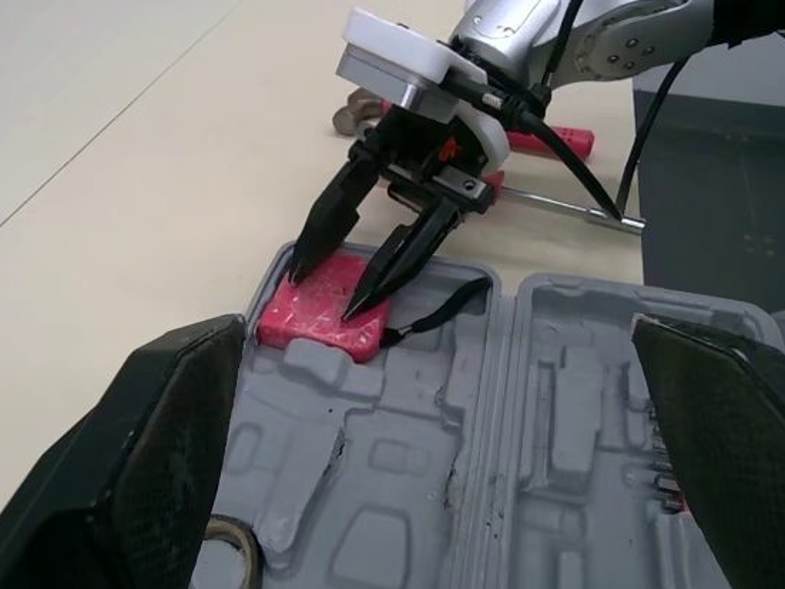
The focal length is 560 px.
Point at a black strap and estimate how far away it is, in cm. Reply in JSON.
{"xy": [470, 290], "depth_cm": 28.2}
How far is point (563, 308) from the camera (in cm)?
27.4
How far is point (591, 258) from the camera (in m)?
0.313
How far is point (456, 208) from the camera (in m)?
0.263
